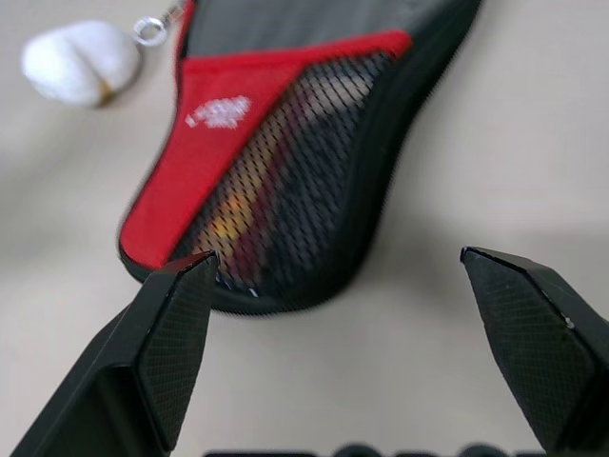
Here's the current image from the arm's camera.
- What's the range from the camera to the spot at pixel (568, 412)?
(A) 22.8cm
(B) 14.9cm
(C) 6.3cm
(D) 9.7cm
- (C) 6.3cm
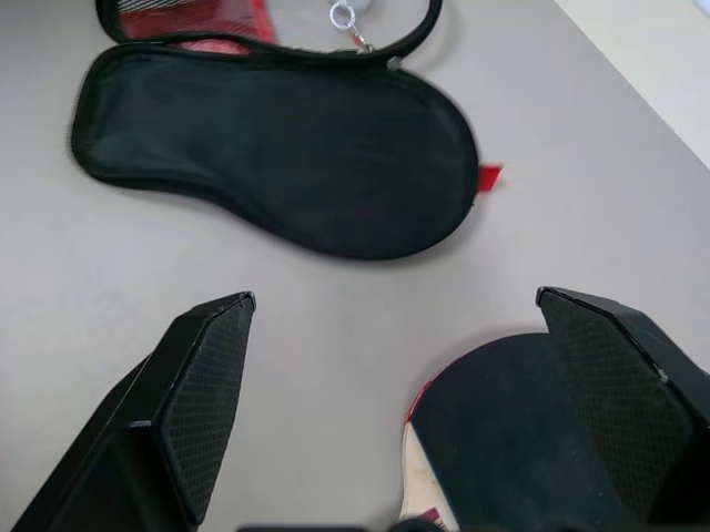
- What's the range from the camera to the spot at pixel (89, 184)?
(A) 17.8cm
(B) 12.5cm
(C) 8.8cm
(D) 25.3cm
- (D) 25.3cm
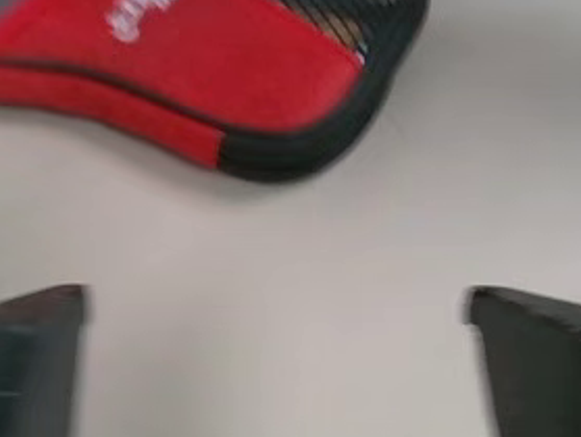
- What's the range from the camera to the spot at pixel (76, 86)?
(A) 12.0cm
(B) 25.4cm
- (B) 25.4cm
